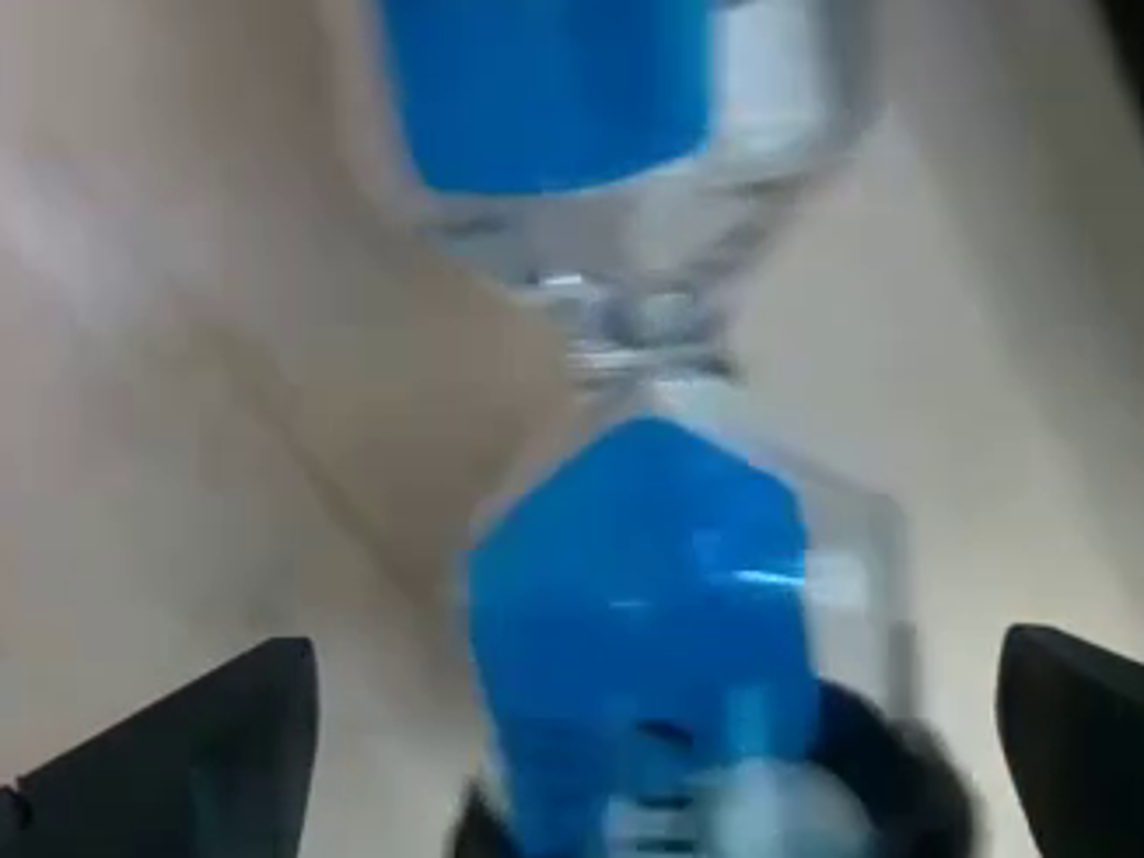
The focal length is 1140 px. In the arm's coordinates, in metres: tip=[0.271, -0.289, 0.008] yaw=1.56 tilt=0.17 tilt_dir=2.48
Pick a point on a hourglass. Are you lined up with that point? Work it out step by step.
Hourglass: at (645, 667)
Spot straight below the gripper: (685, 691)
Offset right in the picture: about -0.008 m
Offset up in the picture: about 0.012 m
Picture right, in the arm's axes = (cos(yaw), sin(yaw)) = (cos(1.56), sin(1.56)) = (0.011, 1.000)
Picture up, in the arm's axes = (-sin(yaw), cos(yaw)) = (-1.000, 0.011)
Move = offset right * picture right + offset up * picture up = -0.008 * (0.011, 1.000) + 0.012 * (-1.000, 0.011) = (-0.012, -0.008) m
New position = tip + move = (0.271, -0.289) + (-0.012, -0.008) = (0.259, -0.297) m
Distance to move = sqrt((-0.012)^2 + (-0.008)^2) = 0.014 m
Lined up (within 0.02 m)? 0.014 < 0.02, so yes
